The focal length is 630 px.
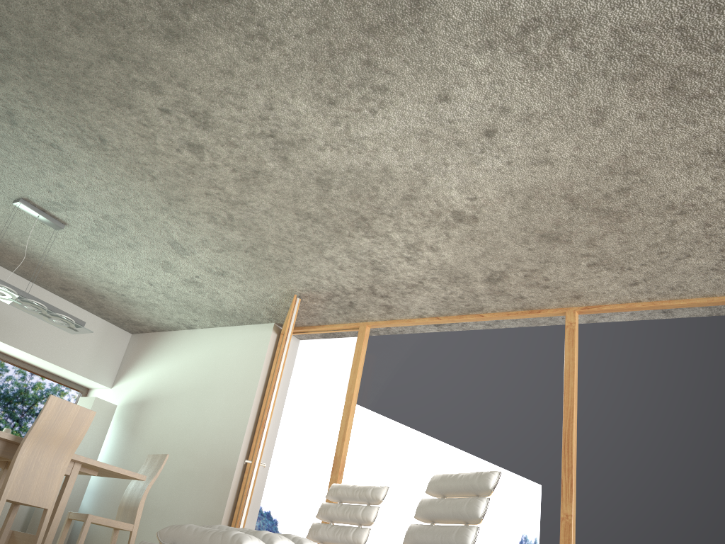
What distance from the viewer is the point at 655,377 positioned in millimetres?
4244

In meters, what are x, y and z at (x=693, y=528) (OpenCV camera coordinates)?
(1.96, 1.63, 3.71)

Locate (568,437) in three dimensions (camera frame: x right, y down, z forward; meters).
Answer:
(1.42, 1.27, 4.33)

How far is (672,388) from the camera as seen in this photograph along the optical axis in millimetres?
4155

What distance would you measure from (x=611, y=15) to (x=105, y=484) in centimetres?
618

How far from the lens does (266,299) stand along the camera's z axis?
573 cm

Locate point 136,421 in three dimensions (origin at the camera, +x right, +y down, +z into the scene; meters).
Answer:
(-2.36, 1.75, 6.56)

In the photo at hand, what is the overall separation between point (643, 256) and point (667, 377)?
0.88 m

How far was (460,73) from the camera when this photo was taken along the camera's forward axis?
115 inches

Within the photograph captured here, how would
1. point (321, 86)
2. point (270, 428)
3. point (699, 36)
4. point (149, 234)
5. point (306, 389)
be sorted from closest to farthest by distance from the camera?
point (699, 36) → point (321, 86) → point (149, 234) → point (270, 428) → point (306, 389)

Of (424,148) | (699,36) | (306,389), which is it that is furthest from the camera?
(306,389)

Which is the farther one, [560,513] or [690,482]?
[560,513]

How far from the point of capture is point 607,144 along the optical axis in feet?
10.4

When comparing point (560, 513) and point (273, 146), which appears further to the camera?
point (560, 513)

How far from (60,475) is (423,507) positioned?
2.33 m

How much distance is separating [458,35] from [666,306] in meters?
2.76

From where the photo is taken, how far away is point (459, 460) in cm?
467

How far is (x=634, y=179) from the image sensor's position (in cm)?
337

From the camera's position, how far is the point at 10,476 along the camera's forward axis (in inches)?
148

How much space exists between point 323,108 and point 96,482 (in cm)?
505

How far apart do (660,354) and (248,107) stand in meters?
3.18

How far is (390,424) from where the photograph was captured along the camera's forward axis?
16.8ft

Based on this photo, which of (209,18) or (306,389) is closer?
(209,18)
